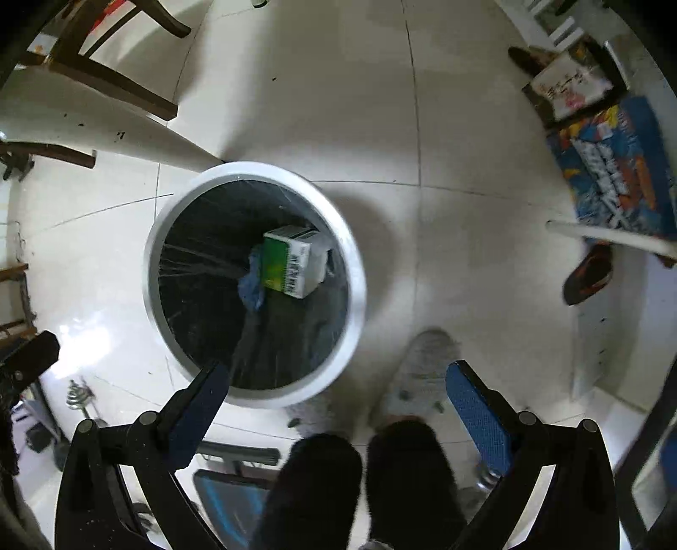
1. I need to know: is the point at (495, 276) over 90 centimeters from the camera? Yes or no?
No.
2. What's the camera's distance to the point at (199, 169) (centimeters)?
39.1 centimeters.
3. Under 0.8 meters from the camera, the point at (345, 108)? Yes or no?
Yes.
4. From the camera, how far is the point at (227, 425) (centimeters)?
58.7 centimeters.
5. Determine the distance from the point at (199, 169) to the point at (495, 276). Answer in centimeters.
60.9 centimeters.
